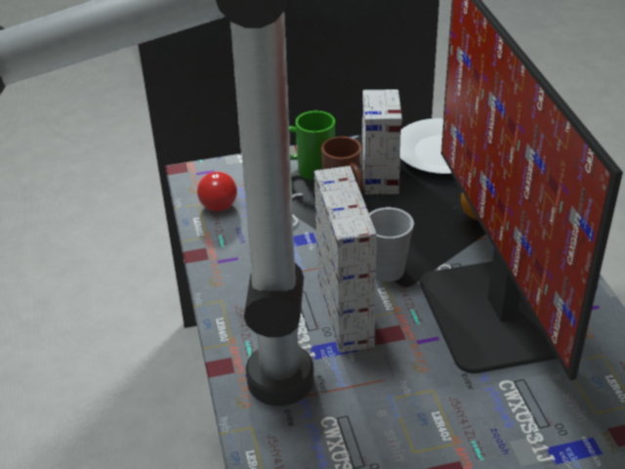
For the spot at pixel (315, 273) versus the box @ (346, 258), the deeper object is the spot at pixel (315, 273).
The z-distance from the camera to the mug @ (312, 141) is 1.65 meters.
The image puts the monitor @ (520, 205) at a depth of 1.21 meters.
